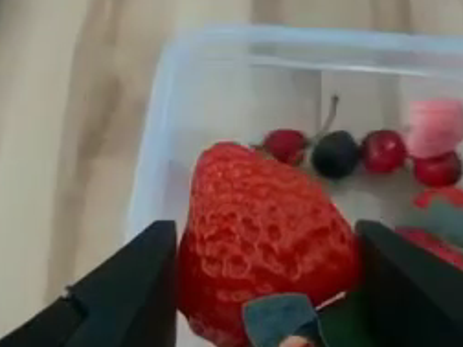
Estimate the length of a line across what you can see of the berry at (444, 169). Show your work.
Physical size ≈ 2.2 cm
Edge pixels: (414, 169), (462, 169)
Size in the image = 462 − 414 = 48 px
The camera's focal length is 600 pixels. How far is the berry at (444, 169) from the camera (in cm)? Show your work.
Depth = focal length × physical size ÷ size in the image = 600 × 2.2 ÷ 48 = 27.5 cm
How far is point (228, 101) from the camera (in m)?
0.333
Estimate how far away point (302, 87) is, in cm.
33.6
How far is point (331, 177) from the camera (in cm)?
29.1
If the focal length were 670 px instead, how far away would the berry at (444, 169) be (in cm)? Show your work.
Depth = focal length × physical size ÷ size in the image = 670 × 2.2 ÷ 48 = 30.7 cm
